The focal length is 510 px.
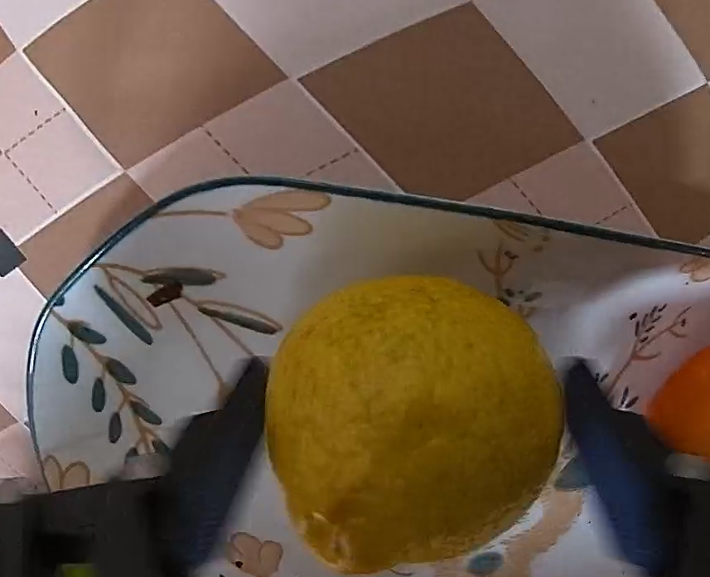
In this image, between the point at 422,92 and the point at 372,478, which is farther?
the point at 422,92

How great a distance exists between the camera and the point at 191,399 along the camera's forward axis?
0.136 meters

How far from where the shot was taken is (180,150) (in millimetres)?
124

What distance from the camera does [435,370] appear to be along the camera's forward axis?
0.080m

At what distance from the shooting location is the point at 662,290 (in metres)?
0.126

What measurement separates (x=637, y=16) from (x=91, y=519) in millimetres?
181

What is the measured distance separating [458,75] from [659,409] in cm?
11.4

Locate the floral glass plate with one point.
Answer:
(145, 305)

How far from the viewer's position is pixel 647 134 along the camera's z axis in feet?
0.422

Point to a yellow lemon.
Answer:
(414,422)

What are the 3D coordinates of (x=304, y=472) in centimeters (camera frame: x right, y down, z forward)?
(-0.9, 3.1, 8.1)

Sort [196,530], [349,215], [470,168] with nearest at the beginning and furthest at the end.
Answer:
[196,530]
[349,215]
[470,168]

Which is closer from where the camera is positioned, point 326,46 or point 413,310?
point 413,310

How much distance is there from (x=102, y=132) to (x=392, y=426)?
0.107 m

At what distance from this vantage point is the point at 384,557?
79 millimetres

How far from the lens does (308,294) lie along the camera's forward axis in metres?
0.126

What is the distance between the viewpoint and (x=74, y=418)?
122mm

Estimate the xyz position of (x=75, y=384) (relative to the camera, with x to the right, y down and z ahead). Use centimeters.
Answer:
(-7.5, 2.7, 11.9)

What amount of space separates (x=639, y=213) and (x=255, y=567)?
0.171 meters
